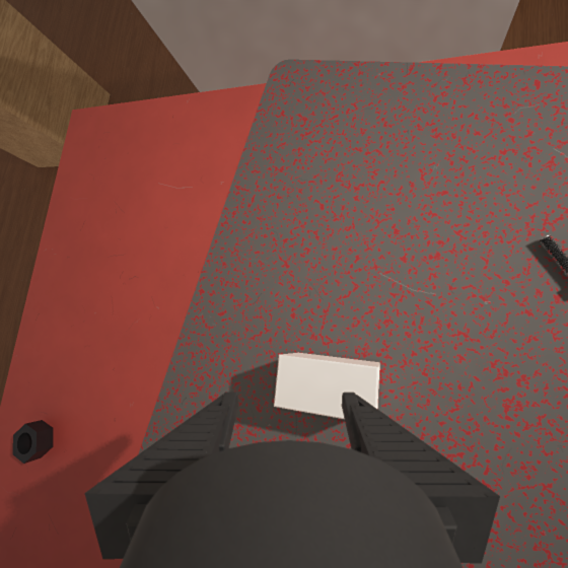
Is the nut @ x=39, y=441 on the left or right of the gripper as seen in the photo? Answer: Confirmed: left.
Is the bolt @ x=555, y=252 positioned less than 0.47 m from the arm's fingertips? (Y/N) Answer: Y
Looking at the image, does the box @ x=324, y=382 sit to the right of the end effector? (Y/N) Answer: Y
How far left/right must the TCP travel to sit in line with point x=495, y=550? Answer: Roughly 13.2 cm to the right.
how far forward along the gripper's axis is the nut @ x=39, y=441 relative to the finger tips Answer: Around 12.3 cm to go.
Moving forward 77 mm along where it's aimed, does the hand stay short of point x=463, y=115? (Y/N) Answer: Y
